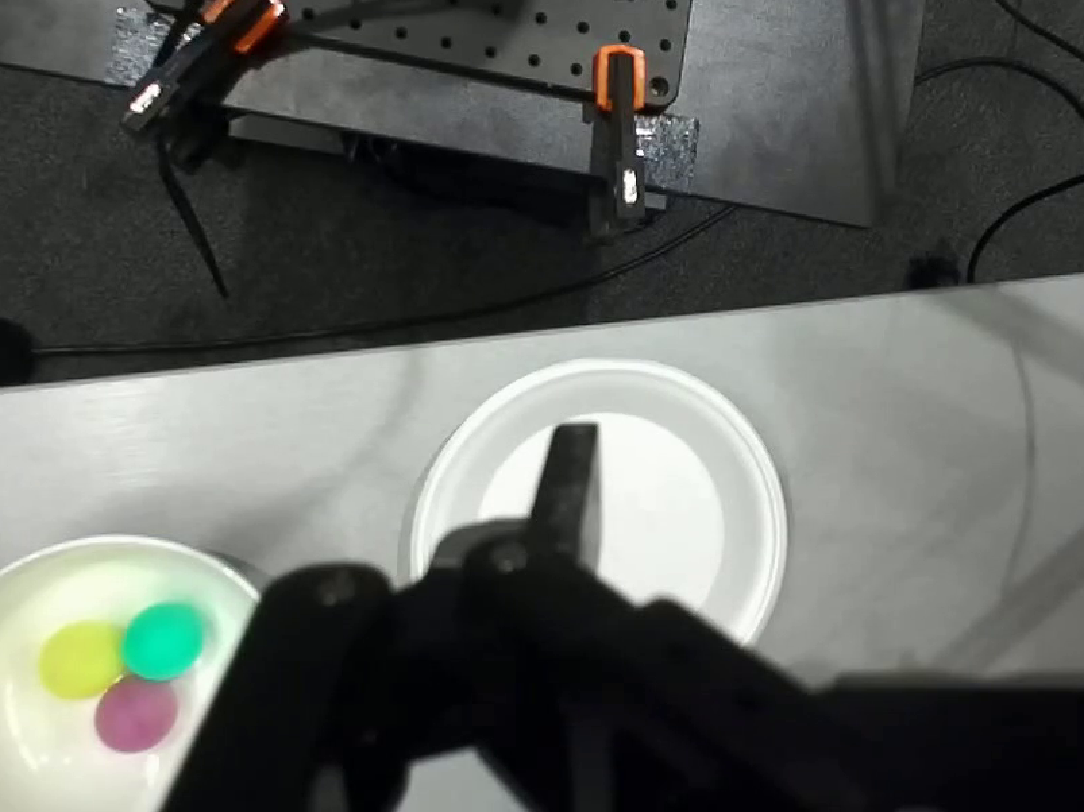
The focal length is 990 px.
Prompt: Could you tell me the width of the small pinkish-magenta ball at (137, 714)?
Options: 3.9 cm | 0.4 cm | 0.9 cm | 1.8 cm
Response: 3.9 cm

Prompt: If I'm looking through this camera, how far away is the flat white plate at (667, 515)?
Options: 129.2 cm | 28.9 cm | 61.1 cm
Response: 61.1 cm

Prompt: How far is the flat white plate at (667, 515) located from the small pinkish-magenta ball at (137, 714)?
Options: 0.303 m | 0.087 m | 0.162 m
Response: 0.303 m

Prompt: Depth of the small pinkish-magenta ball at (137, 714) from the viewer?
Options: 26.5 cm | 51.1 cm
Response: 51.1 cm

